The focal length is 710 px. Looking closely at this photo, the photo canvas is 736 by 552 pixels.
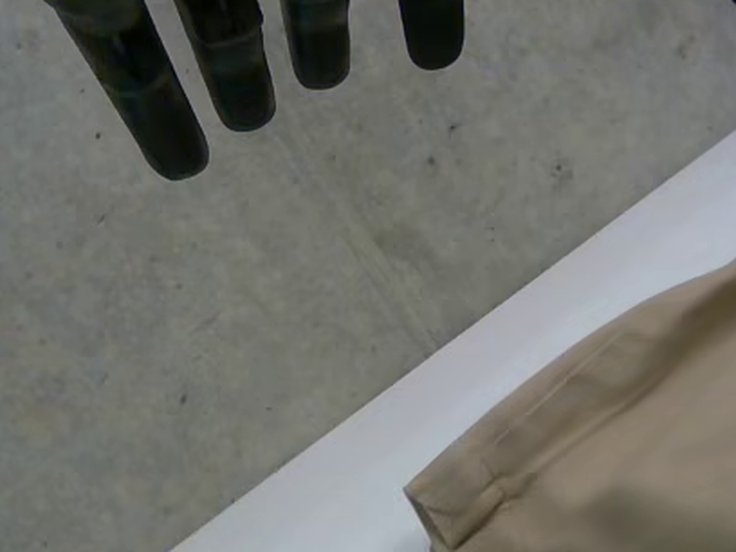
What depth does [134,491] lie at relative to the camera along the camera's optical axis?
24.18 inches

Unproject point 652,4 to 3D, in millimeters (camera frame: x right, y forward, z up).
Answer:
(302, 743, 289)

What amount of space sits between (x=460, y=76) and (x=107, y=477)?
48.2 cm

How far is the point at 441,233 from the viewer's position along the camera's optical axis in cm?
68.3

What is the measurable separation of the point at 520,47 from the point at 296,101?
23.1cm

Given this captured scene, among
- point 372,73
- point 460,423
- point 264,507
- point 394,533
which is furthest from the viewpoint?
point 372,73

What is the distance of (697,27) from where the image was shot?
755 mm

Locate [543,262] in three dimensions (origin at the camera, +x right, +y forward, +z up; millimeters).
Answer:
(178, 706, 14)

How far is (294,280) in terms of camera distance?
651mm

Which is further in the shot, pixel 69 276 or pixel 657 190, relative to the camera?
pixel 657 190

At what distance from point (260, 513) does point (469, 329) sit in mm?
258

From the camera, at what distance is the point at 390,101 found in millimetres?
676

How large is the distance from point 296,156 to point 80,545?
0.380m

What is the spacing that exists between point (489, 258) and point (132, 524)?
401 millimetres

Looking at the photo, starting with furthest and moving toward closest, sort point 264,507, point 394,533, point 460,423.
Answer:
point 264,507
point 460,423
point 394,533

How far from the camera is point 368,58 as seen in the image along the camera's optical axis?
67.3cm

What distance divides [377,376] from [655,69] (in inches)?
17.31

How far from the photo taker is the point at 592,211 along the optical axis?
721 millimetres

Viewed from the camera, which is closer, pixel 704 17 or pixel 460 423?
pixel 460 423

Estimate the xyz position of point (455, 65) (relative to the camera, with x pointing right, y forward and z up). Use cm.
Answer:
(8.5, 69.1, 20.1)

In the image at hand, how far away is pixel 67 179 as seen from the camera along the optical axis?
613 millimetres

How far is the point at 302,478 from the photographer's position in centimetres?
56.8

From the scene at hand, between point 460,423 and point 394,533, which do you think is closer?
point 394,533
